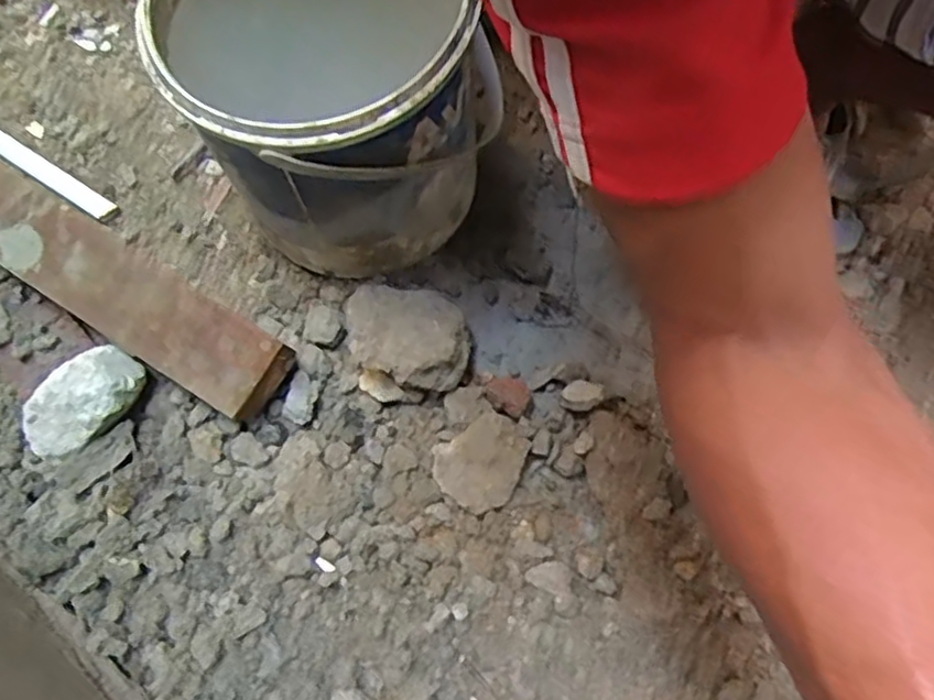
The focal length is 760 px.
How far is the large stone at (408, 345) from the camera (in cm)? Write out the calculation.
Edge pixels: (345, 339), (471, 339)
True span ≈ 8.7 cm
Span in the image = 471 − 345 = 126 px
Distance = focal length × true span / span in the image = 760 × 8.7 / 126 = 52.5 cm
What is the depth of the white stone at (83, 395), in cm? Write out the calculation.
Edge pixels: (29, 449), (140, 363)
True span ≈ 9.3 cm
Span in the image = √((140 − 29)² + (449 − 363)²) = 140 px
Distance = focal length × true span / span in the image = 760 × 9.3 / 140 = 50.5 cm
